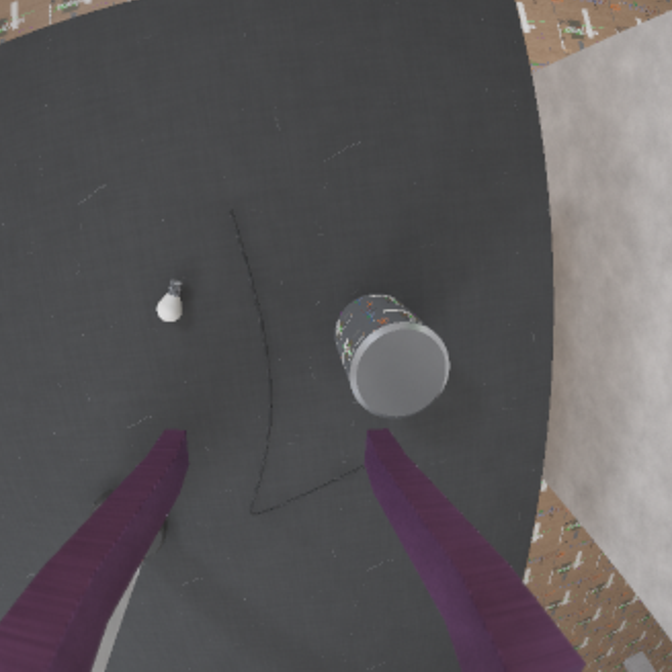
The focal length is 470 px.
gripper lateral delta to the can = 7.9 cm right
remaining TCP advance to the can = 15.8 cm
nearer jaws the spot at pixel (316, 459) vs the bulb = The bulb
